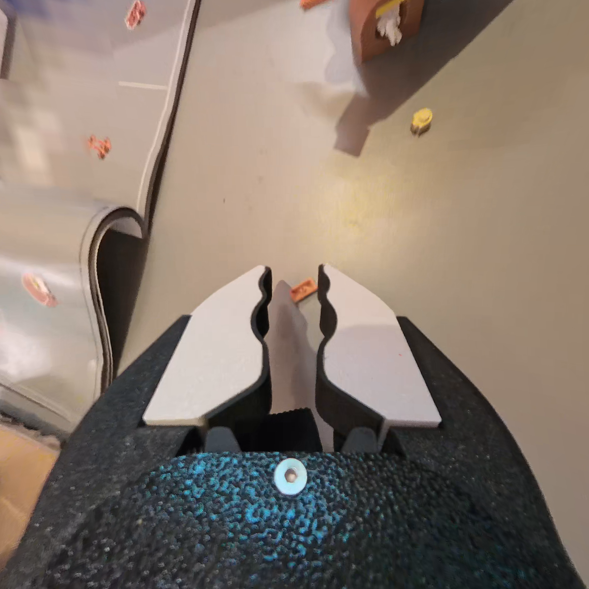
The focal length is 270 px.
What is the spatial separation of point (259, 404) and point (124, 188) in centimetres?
18.8

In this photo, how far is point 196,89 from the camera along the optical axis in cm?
17.9

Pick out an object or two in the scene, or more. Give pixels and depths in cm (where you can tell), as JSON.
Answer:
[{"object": "curved cut-out", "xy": [118, 248], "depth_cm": 19.6}, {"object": "pale tray", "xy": [76, 73]}, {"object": "grey table", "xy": [461, 283], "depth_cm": 14.1}, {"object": "small yellow round stud", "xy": [421, 120], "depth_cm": 13.8}, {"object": "white peg", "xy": [384, 21], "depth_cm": 13.3}, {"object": "small orange plate", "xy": [304, 290], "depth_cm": 16.0}]

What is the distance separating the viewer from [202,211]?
0.587 feet

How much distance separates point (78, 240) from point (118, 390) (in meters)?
0.131

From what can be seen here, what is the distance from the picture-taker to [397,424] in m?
0.062

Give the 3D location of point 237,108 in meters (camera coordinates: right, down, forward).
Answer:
(-0.036, -0.118, 0.172)

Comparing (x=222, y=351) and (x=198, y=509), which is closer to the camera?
(x=198, y=509)

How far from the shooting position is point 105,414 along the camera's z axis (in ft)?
0.207

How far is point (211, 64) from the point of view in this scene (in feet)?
0.577

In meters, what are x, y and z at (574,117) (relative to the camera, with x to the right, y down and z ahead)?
(0.133, -0.084, 0.128)

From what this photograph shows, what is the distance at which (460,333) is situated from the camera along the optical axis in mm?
141

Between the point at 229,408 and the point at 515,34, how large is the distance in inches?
8.33

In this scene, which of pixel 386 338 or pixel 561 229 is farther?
pixel 561 229

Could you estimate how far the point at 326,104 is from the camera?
15.8 cm

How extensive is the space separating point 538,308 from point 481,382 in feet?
0.149

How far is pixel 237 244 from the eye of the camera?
17.3 cm
